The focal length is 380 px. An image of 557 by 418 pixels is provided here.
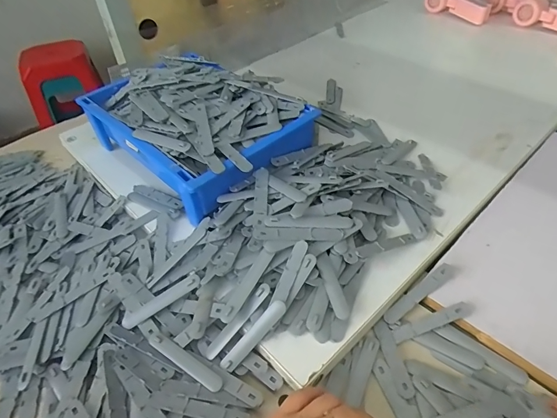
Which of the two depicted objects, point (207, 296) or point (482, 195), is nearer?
point (207, 296)

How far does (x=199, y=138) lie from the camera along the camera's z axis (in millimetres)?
447

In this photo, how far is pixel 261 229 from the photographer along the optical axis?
1.313 feet

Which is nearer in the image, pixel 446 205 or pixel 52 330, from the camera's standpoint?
pixel 52 330

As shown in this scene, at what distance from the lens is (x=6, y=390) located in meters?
0.381

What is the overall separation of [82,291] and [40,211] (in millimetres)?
183

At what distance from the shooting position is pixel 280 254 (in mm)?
397

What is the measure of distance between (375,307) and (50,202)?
0.475m

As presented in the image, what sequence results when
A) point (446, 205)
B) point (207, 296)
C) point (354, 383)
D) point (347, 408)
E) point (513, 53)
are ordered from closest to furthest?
1. point (347, 408)
2. point (354, 383)
3. point (207, 296)
4. point (446, 205)
5. point (513, 53)

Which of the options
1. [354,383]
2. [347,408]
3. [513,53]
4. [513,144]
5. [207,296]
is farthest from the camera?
[513,53]

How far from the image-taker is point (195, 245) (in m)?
0.428

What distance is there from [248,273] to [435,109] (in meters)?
0.460

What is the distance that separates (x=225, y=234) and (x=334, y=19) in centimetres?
71.6

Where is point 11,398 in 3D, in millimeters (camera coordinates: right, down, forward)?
(-264, 188, 375)

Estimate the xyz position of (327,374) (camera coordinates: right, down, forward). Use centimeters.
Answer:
(4.7, 16.0, 36.7)

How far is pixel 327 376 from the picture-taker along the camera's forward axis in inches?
14.51

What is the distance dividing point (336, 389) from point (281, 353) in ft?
0.225

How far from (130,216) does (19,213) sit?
0.630ft

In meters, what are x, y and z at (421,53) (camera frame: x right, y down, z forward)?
(0.309, -0.337, 0.820)

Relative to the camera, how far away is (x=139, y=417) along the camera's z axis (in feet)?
1.131

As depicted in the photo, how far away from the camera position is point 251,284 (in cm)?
38.5

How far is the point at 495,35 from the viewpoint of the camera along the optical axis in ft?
2.744

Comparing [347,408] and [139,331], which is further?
[139,331]
